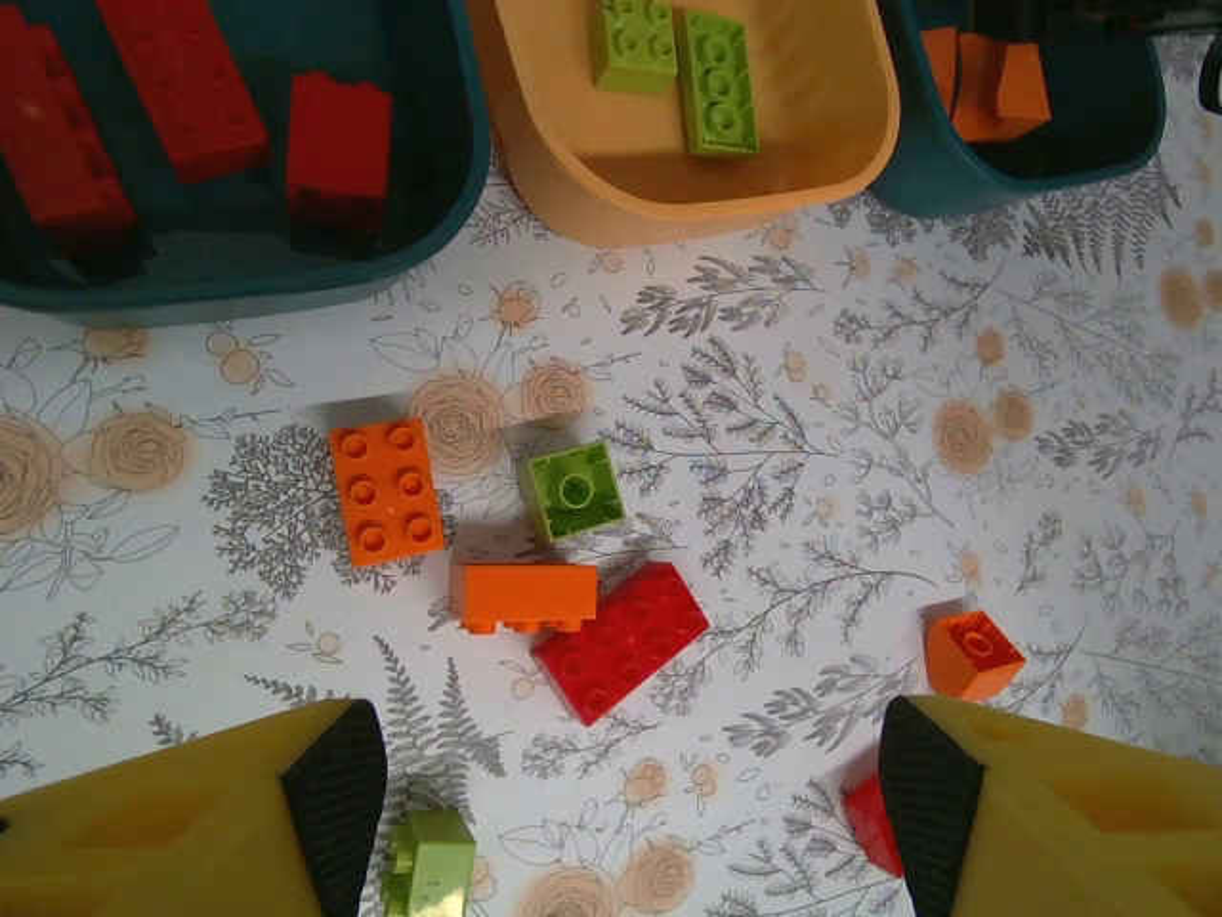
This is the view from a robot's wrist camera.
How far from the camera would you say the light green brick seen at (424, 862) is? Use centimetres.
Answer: 23.6
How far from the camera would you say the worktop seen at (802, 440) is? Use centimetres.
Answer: 34.7
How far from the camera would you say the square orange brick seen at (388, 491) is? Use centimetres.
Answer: 25.6
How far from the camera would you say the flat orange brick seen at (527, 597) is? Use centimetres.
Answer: 25.8
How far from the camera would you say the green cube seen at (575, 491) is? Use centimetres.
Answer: 28.4
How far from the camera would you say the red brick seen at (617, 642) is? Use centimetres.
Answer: 28.2
